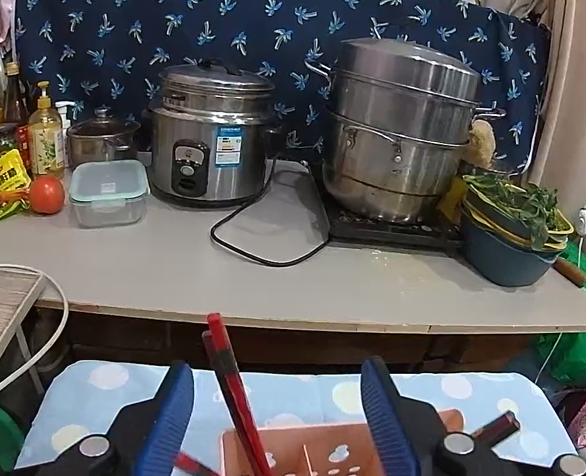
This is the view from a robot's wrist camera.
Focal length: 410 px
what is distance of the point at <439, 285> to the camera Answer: Depth: 67.5 centimetres.
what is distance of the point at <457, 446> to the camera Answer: Depth: 7.3 centimetres.
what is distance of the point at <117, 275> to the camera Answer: Depth: 56.2 centimetres.
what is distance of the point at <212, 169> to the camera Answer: Depth: 73.9 centimetres.
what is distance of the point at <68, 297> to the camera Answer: Depth: 49.9 centimetres.
